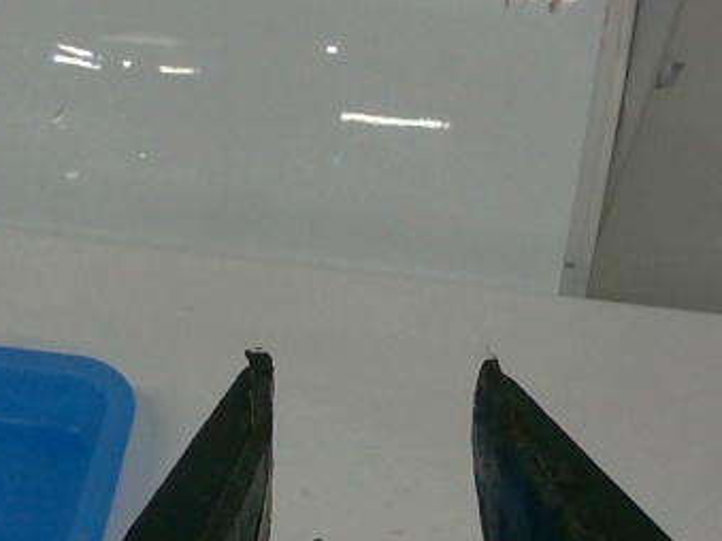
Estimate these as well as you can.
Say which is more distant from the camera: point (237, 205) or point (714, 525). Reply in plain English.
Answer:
Point (237, 205), by depth.
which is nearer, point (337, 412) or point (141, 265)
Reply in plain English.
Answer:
Point (337, 412) is nearer the lens.
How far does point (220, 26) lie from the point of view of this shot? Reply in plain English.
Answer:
Point (220, 26) sits about 551 mm away.
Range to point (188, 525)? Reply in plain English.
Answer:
Close to 75 mm.
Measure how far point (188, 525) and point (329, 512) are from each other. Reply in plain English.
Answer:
Just about 360 mm.
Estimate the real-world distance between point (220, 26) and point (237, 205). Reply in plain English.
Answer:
Roughly 121 mm.
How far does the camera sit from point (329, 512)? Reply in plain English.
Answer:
Approximately 422 mm.
